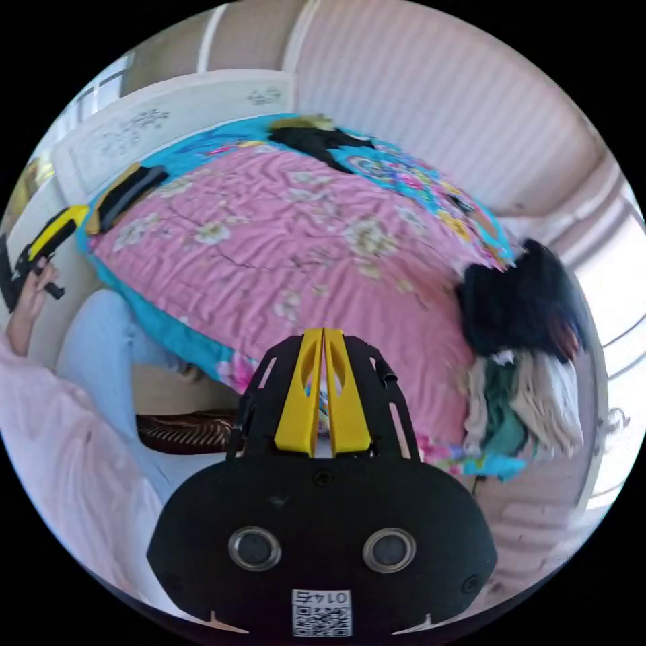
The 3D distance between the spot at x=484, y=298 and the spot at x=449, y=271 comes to 17.9 cm.
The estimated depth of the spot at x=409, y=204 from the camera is 65.4 cm.
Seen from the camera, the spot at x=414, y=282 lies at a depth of 46.8 cm.
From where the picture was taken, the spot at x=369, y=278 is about 43.7 cm away.
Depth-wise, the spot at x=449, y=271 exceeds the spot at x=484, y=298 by 14.0 cm.
